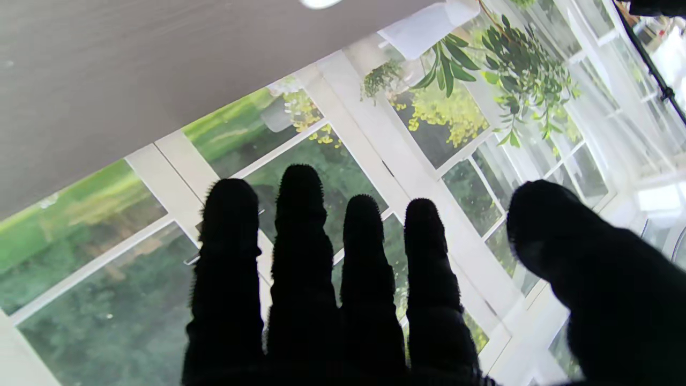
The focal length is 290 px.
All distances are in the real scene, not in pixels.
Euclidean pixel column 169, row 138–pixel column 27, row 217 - 18 centimeters.
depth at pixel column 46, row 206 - 35 centimeters.
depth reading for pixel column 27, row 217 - 34 centimeters.
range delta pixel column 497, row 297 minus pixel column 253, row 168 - 14 centimeters.
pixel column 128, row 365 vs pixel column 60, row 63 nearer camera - Pixel column 60, row 63.
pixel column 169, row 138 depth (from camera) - 40 centimeters.
